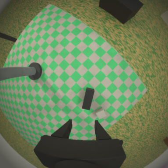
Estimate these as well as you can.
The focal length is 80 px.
gripper pushed 300 millimeters where it points... still short of the block @ (88,98)?
Nope
By how much, and which way, is the block @ (88,98) off to the side of the gripper? Reply in plain English.
I'd say 8 millimeters right.
